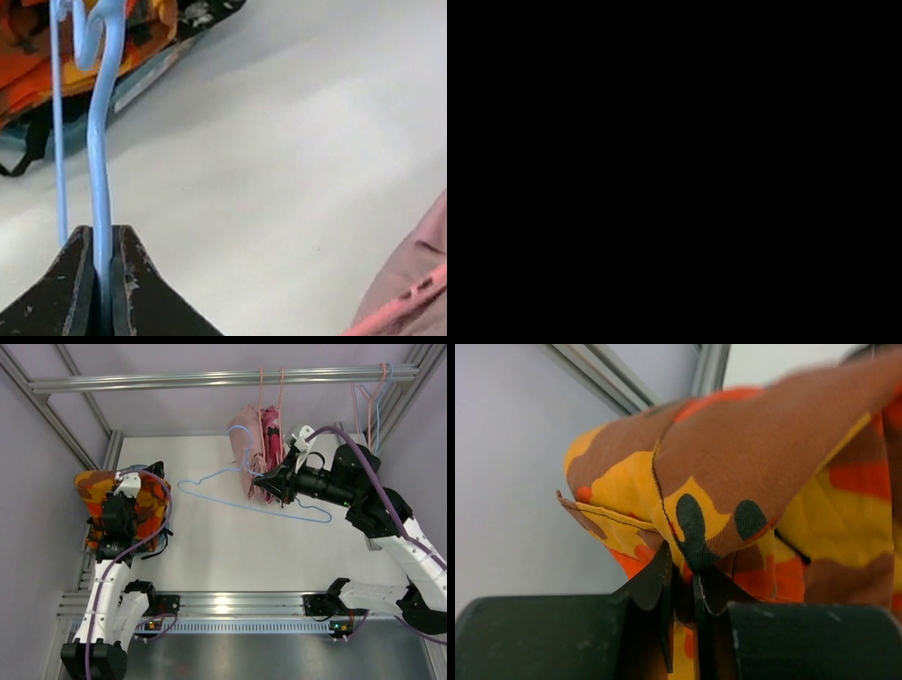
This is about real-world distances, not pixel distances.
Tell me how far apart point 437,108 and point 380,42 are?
105mm

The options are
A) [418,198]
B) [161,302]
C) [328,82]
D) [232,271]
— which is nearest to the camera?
[161,302]

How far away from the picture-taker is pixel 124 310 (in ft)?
0.312

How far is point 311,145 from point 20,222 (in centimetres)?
31.2

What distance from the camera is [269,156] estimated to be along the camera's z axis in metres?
0.673

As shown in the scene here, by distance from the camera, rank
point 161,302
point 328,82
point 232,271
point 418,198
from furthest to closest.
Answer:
point 328,82 > point 418,198 > point 232,271 > point 161,302

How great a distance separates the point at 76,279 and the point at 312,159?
57.9 cm

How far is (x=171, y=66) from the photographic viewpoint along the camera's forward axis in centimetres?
72.8

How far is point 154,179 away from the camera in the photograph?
651mm

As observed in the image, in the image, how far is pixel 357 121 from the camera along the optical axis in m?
0.702

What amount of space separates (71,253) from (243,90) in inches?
23.85

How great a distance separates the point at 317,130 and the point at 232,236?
15.6 cm

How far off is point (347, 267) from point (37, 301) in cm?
54.0

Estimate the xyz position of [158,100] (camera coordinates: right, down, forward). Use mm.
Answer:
(-74, -76, 704)

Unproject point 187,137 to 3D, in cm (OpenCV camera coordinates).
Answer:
(-4.0, -3.3, 68.0)

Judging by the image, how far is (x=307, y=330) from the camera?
0.577m

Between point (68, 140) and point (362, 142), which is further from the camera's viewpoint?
point (362, 142)

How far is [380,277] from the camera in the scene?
0.442 m

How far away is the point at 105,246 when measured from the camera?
4.99 inches

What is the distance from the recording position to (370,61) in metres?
0.746

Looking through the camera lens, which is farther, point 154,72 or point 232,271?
point 154,72

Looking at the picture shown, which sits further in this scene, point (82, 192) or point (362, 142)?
point (362, 142)

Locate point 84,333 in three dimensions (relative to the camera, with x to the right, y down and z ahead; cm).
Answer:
(-1.9, 2.3, 8.4)
